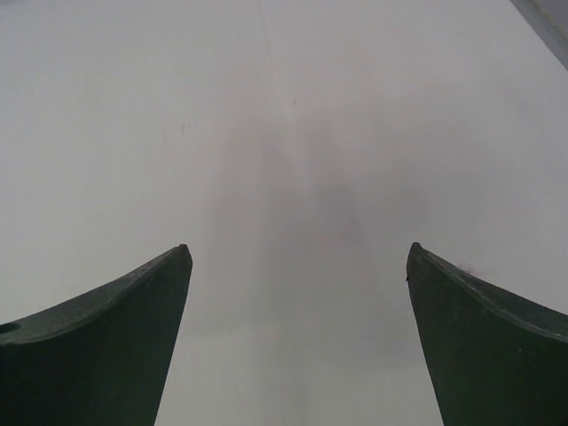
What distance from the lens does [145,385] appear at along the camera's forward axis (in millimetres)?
107

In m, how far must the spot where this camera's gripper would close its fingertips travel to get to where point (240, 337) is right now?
0.10

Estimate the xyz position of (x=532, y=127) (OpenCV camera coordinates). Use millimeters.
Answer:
(181, -63, 269)

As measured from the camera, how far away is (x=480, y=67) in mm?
306

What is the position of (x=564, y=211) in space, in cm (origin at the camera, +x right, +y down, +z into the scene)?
(17.8, -0.1, 23.3)

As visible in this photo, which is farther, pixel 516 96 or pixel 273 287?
pixel 516 96

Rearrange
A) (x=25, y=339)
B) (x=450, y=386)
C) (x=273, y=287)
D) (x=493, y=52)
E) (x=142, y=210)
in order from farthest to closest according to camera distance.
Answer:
(x=493, y=52) > (x=142, y=210) > (x=273, y=287) > (x=450, y=386) > (x=25, y=339)

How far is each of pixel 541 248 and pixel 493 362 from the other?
0.18 metres

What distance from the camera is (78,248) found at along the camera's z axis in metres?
0.27

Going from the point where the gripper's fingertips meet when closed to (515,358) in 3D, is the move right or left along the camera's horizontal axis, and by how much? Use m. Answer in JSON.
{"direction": "right", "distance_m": 0.040}

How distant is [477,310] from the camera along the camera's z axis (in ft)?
0.29

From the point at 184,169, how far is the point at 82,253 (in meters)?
0.09

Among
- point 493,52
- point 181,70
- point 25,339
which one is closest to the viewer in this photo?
point 25,339

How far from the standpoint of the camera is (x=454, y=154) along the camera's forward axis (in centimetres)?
26.6

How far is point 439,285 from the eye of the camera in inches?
4.43

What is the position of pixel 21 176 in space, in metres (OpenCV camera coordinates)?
(-0.211, -0.030, 0.315)

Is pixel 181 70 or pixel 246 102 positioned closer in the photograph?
pixel 246 102

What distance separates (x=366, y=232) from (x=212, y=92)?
0.19m

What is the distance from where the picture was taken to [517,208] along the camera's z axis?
0.783 feet

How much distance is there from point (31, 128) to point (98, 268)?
0.554ft

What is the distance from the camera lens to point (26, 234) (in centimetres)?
28.4

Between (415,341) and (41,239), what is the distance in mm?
262

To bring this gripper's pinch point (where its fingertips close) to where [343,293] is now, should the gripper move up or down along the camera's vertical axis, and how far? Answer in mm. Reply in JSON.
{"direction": "down", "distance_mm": 31}

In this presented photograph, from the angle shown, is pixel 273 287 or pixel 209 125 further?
pixel 209 125

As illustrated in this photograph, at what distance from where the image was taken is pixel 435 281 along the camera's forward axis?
11.6 centimetres

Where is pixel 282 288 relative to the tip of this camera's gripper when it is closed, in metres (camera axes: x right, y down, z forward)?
(-0.006, 0.029, 0.085)
